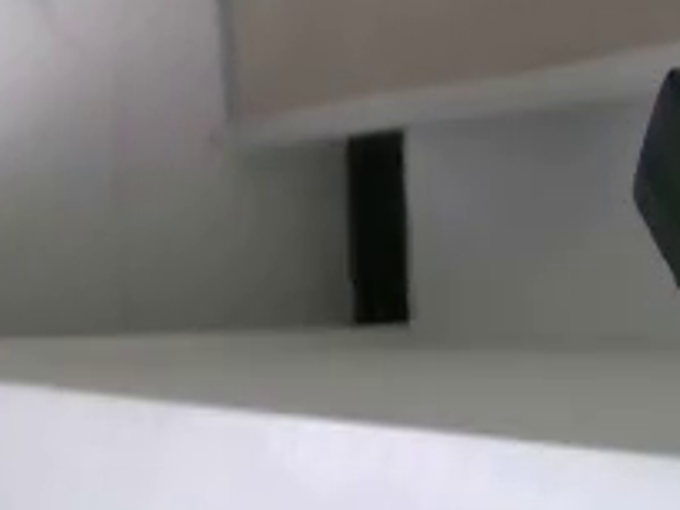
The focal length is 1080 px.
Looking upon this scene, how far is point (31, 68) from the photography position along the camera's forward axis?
1079mm

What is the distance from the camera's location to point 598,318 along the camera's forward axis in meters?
1.216

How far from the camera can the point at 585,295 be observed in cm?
123.3

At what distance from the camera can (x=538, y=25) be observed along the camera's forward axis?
107.7cm

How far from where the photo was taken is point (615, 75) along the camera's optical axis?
1028 mm

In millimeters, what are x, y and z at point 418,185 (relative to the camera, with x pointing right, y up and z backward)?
(90, 89, -1363)

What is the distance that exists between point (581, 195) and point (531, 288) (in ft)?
0.392

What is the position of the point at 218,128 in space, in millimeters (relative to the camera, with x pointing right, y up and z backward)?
(-148, 152, -1279)

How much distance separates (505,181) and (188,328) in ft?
1.313

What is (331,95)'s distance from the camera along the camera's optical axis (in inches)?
47.80

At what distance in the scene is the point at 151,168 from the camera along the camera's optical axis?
47.24 inches

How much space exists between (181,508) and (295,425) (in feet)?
0.276

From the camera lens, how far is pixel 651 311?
118.4cm

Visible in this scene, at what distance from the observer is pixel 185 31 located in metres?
1.236

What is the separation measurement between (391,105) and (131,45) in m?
0.294

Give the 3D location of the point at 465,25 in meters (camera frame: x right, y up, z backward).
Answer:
(0.123, 0.236, -1.120)

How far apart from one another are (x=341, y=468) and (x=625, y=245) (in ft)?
2.691
